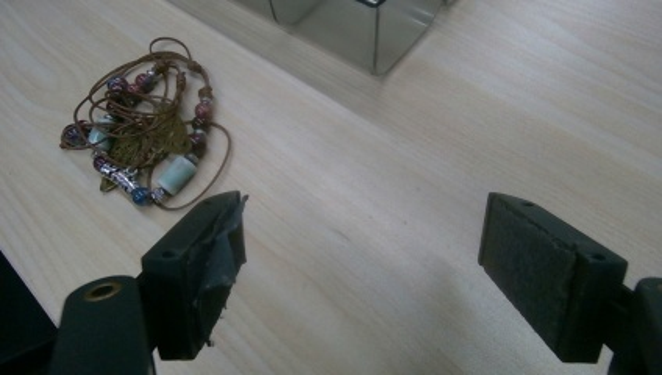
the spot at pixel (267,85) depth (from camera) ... 7 inches
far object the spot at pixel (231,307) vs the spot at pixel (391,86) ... the spot at pixel (391,86)
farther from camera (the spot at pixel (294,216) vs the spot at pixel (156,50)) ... the spot at pixel (156,50)
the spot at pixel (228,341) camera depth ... 5 inches
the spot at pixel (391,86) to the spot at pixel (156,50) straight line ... 5 inches
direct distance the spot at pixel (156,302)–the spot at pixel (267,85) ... 5 inches
